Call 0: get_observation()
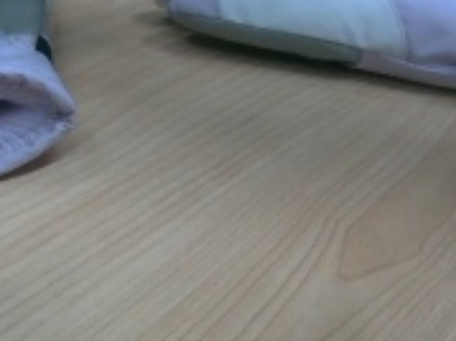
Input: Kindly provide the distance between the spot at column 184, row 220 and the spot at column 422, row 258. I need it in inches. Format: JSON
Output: {"answer_in": 3.1}
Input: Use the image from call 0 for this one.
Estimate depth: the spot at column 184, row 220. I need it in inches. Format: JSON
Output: {"answer_in": 7.5}
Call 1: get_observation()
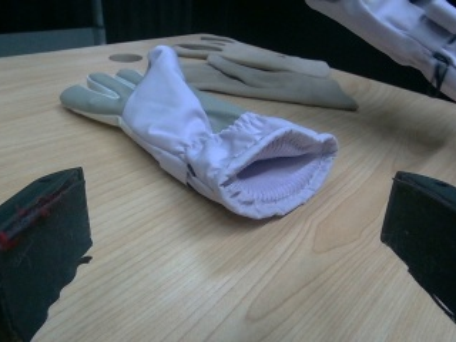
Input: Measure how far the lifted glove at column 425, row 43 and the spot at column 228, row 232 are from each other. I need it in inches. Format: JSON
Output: {"answer_in": 8.3}
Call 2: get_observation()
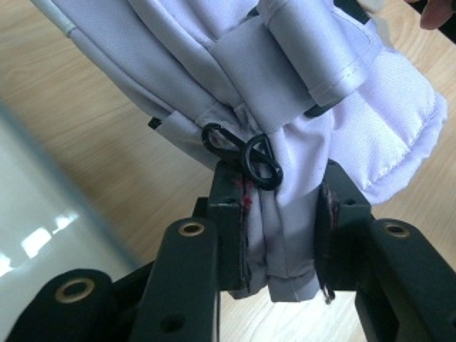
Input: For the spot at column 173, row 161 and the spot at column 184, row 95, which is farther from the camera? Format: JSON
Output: {"answer": "spot at column 173, row 161"}
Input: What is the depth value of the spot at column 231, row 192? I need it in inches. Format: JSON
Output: {"answer_in": 3.3}
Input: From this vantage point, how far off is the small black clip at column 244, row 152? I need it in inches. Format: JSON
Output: {"answer_in": 3.4}
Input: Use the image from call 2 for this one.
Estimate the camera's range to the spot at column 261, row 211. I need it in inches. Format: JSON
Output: {"answer_in": 3.6}
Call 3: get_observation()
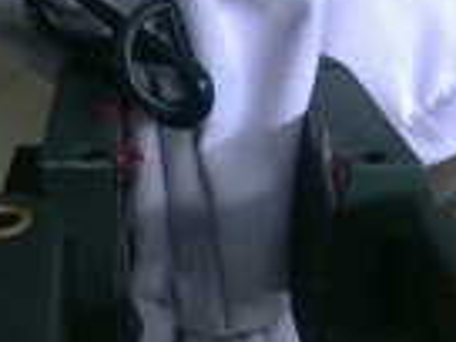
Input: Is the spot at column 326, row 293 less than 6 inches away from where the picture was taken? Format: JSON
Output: {"answer": true}
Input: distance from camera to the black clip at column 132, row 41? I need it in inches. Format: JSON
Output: {"answer_in": 3.4}
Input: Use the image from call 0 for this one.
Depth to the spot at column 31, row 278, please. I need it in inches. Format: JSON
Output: {"answer_in": 6.3}
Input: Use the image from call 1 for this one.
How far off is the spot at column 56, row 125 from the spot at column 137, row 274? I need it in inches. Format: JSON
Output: {"answer_in": 7.3}
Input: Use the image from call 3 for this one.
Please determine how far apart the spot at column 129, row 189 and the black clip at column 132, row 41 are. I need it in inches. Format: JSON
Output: {"answer_in": 0.7}
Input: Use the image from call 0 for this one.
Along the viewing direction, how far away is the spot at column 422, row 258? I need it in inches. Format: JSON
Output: {"answer_in": 7.6}
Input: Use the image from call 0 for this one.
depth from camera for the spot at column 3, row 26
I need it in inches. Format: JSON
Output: {"answer_in": 8.9}
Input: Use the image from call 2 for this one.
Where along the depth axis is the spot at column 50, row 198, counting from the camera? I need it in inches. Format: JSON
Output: {"answer_in": 8.8}
